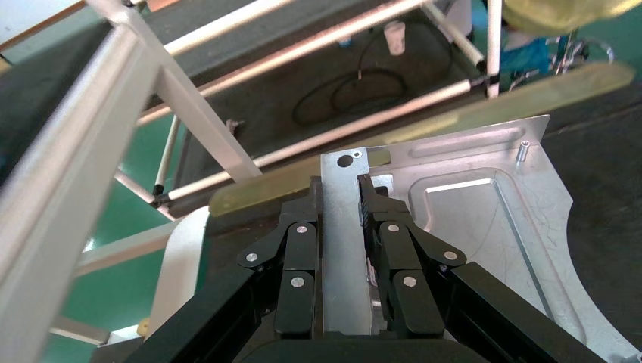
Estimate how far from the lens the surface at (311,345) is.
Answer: Around 6.9 cm
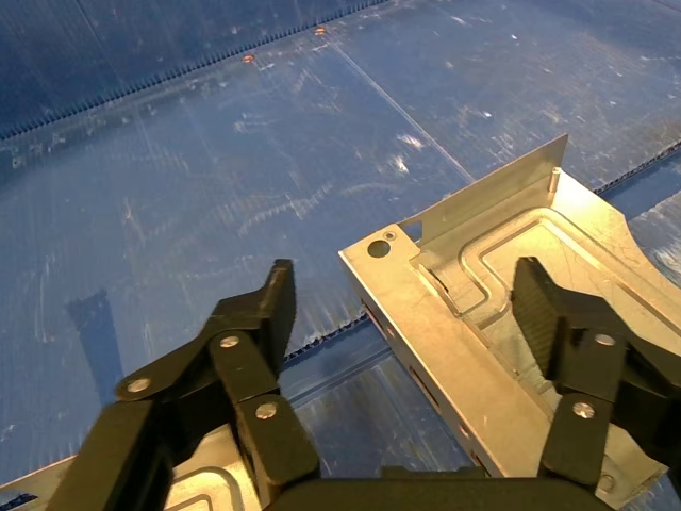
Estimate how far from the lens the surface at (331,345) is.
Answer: Around 17.1 cm
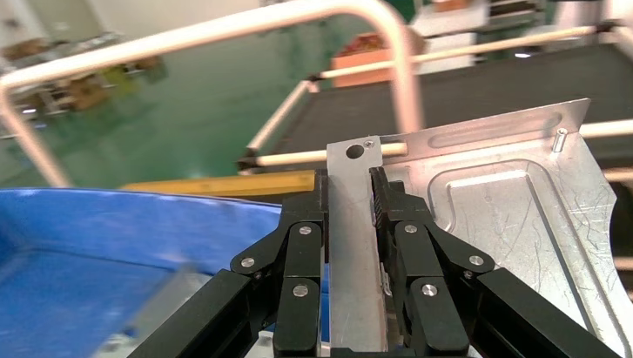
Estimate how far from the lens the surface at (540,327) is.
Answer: Around 8.1 cm
